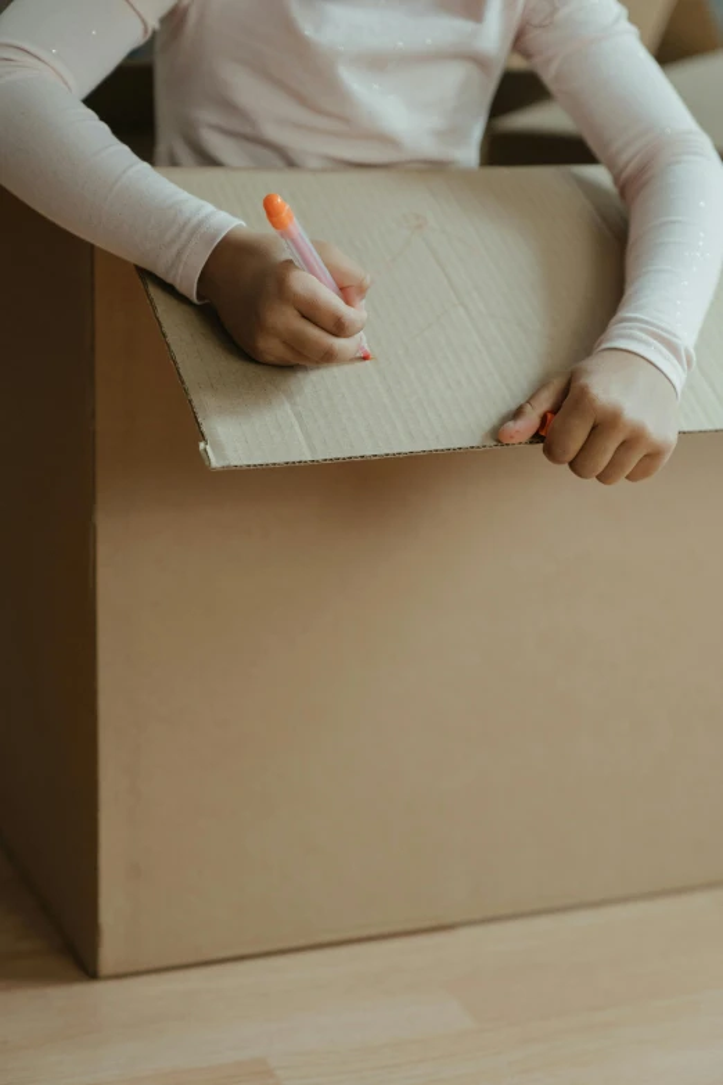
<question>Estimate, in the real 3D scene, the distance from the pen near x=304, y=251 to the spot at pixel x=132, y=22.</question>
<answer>About 0.9 ft.</answer>
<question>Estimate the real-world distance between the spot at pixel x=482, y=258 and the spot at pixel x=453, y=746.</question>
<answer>About 1.3 ft.</answer>
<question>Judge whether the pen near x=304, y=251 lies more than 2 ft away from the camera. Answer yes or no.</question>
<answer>Yes.</answer>
